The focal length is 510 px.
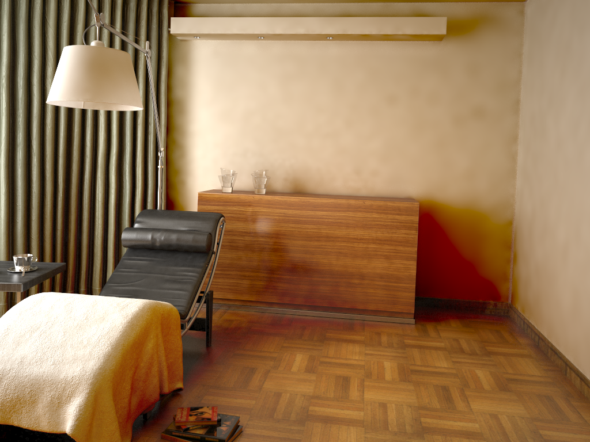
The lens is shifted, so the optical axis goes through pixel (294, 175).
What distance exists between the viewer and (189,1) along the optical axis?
428cm

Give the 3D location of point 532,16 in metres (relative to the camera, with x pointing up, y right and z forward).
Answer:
(1.18, 1.77, 3.80)

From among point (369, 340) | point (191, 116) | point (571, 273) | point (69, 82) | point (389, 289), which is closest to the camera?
point (69, 82)

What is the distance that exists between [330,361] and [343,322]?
28.9 inches

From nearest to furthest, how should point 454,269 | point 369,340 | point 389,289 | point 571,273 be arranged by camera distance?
point 571,273 → point 369,340 → point 389,289 → point 454,269

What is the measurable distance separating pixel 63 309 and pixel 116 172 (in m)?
1.91

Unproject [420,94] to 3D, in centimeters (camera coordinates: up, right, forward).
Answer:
(66, 102, 411)

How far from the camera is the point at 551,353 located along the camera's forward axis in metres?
3.15

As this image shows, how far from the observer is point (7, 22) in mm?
3440

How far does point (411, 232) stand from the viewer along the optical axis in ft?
12.2

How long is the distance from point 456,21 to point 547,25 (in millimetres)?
758

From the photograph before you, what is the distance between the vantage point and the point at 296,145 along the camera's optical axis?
426 centimetres

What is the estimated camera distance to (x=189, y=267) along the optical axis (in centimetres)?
311

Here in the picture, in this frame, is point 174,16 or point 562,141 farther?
point 174,16

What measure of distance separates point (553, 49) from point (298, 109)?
191 cm

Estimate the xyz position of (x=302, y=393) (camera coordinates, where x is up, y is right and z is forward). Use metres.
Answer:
(-1.10, 0.04, 2.57)

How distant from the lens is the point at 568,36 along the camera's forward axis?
309cm

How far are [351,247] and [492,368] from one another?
1241 mm

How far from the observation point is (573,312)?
2860 millimetres

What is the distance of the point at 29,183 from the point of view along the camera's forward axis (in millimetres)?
3623

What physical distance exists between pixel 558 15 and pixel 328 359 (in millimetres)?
2617

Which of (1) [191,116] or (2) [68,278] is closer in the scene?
(2) [68,278]

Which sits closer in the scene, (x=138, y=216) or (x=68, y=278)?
(x=138, y=216)
